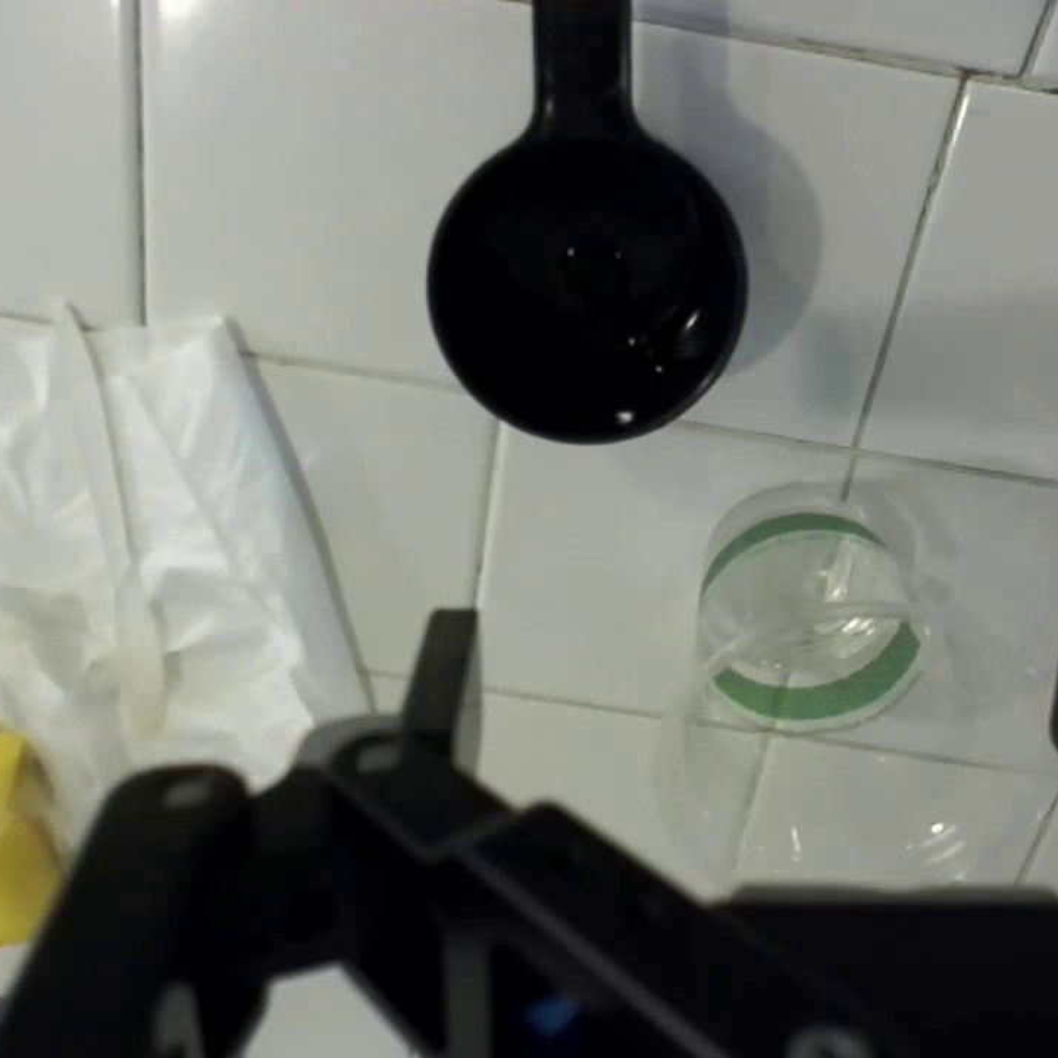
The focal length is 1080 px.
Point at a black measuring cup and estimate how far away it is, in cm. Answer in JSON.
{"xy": [588, 293], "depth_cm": 31.6}
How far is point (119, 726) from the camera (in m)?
0.389
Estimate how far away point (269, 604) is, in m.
0.355
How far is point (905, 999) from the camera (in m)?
0.082
